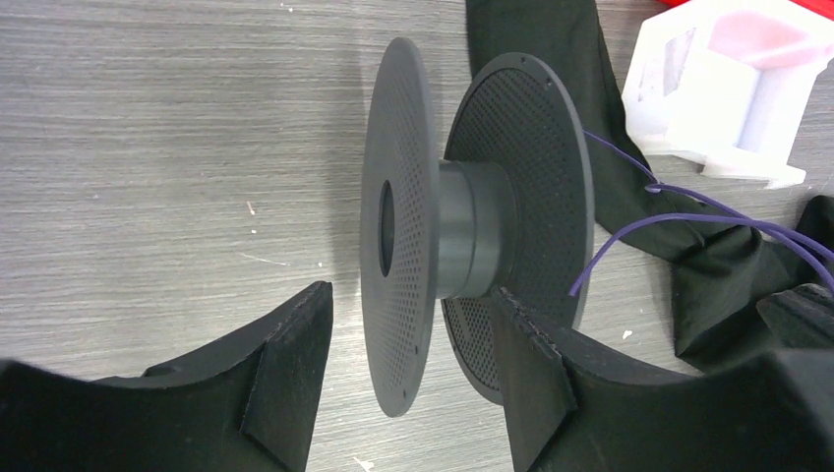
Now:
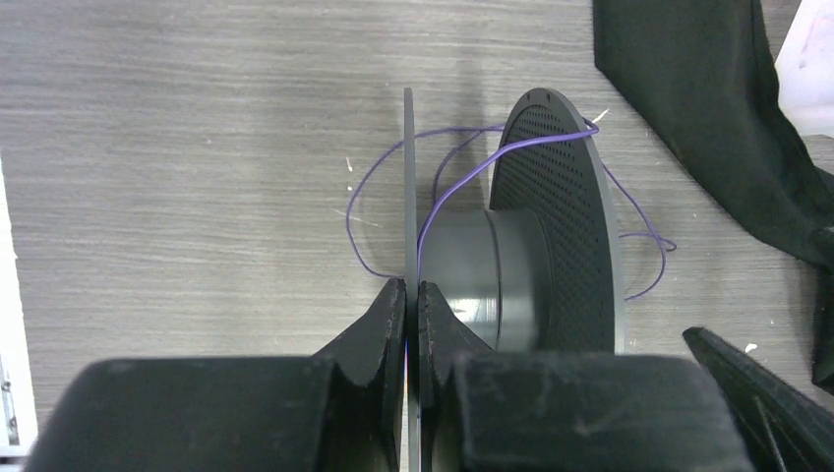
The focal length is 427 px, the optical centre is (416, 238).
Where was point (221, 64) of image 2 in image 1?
[102, 116]
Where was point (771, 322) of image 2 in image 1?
[640, 310]
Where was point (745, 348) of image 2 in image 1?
[623, 335]
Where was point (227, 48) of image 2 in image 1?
[107, 100]
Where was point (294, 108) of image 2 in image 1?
[187, 157]
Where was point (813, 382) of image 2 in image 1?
[676, 355]
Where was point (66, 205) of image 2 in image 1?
out of view
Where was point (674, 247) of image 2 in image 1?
hidden
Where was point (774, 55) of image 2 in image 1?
[620, 88]
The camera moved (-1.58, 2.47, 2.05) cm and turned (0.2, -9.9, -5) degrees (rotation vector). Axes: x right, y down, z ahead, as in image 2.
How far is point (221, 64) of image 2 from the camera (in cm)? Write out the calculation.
In image 1: (102, 116)
Lens distortion: small
With the camera's turn undone = (102, 116) rotated by (-0.2, 9.9, 5) degrees = (214, 108)
Parallax in y = 108 - 64 = 44 px
Pixels from centre = 108 - 238 = -130 px
Depth = (focal length * move down - pixels from centre * move ahead) / parallax = (427 * 2.47 - (-130) * 2.05) / 44 = (1054.69 - (-266.5)) / 44 = 1321.19 / 44 = 30.0 cm
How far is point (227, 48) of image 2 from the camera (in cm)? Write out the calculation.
In image 1: (107, 100)
Lens distortion: small
With the camera's turn undone = (107, 100) rotated by (-0.2, 9.9, 5) degrees = (219, 94)
Parallax in y = 94 - 48 = 46 px
Pixels from centre = 94 - 238 = -144 px
Depth = (focal length * move down - pixels from centre * move ahead) / parallax = (427 * 2.47 - (-144) * 2.05) / 46 = (1054.69 - (-295.2)) / 46 = 1349.89 / 46 = 29.3 cm
